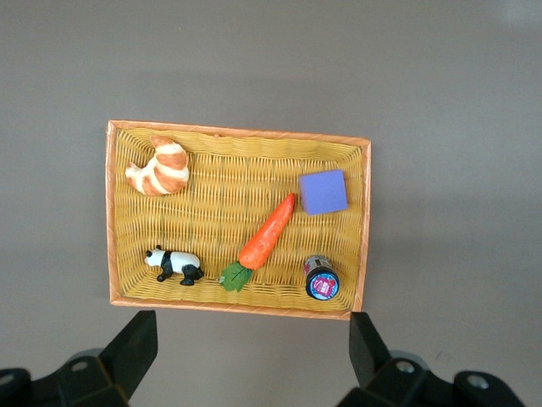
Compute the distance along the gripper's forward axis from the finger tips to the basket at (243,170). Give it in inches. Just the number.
15.5
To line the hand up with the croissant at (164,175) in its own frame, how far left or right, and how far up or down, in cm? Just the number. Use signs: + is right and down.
-15.7, -8.0
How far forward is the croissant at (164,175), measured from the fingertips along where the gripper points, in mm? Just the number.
344
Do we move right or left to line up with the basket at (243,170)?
left
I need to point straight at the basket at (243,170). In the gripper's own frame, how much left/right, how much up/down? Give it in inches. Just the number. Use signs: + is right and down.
-1.6, -3.5
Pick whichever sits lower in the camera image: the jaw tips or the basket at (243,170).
the jaw tips
